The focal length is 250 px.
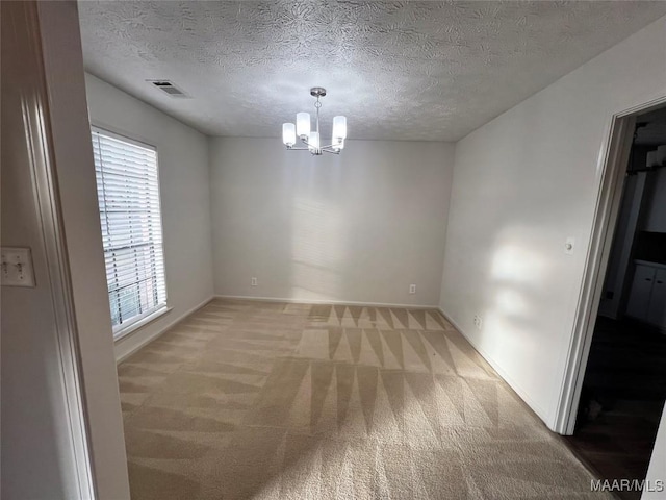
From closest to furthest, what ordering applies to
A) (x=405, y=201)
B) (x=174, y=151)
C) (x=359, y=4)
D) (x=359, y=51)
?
(x=359, y=4) < (x=359, y=51) < (x=174, y=151) < (x=405, y=201)

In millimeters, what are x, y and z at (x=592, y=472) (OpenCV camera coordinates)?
(1545, 1322, 1501)

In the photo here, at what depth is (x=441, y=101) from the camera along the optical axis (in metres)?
2.31

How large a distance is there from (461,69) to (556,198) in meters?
1.15

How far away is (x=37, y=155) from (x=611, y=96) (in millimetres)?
2681

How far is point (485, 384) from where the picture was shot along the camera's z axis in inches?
88.9

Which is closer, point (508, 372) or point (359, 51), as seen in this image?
point (359, 51)

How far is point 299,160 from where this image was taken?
3738 millimetres

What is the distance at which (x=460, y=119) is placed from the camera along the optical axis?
8.98 ft

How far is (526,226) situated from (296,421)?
2.40 m

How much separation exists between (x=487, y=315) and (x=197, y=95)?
141 inches

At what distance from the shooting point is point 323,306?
3.97m

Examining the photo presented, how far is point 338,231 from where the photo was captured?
3865mm

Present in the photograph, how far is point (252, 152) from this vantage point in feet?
12.3

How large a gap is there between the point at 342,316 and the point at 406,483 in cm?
226

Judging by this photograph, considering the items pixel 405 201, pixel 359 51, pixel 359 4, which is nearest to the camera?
pixel 359 4

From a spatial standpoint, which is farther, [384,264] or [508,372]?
[384,264]

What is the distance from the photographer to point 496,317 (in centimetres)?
248

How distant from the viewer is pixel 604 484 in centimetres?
144

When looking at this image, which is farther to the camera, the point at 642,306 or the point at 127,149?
the point at 642,306

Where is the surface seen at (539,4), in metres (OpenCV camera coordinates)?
(0.99, -1.17, 1.21)

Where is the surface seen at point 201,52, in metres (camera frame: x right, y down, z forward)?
(-0.86, -1.30, 1.66)

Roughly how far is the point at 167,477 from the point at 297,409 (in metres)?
0.83
